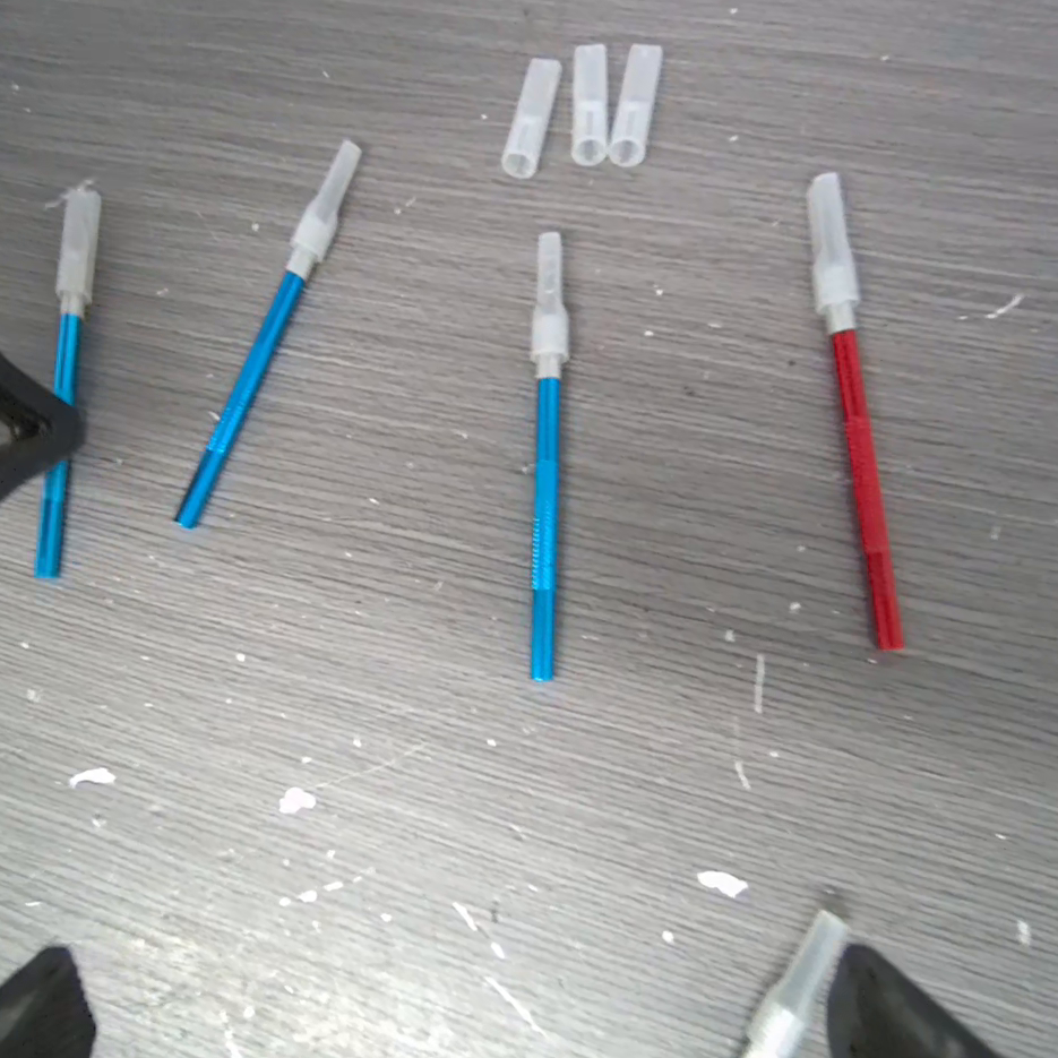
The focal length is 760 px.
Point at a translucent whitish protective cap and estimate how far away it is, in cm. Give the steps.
Position in the image: (541, 86)
Edge pixels: (514, 178), (549, 59)
Size in pixels = √((549 - 514)² + (178 - 59)²) = 124 px
Actual size ≈ 4.4 cm
Distance from the camera = focal length × actual size / size in pixels = 760 × 4.4 / 124 = 27.0 cm
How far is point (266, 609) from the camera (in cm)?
26.9
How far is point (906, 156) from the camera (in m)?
0.256
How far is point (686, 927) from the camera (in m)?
0.230
